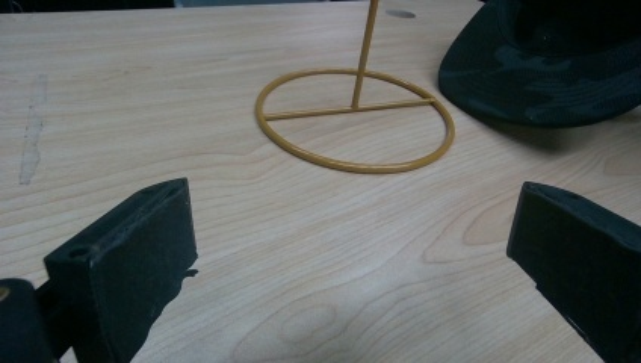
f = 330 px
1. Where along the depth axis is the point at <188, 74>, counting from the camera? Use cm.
30.1 centimetres
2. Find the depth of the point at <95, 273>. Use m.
0.055 metres
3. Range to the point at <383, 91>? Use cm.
30.6 centimetres
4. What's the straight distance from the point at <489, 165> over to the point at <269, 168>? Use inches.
6.0 inches
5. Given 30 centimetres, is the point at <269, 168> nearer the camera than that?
yep
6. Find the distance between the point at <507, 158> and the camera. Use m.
0.239 metres
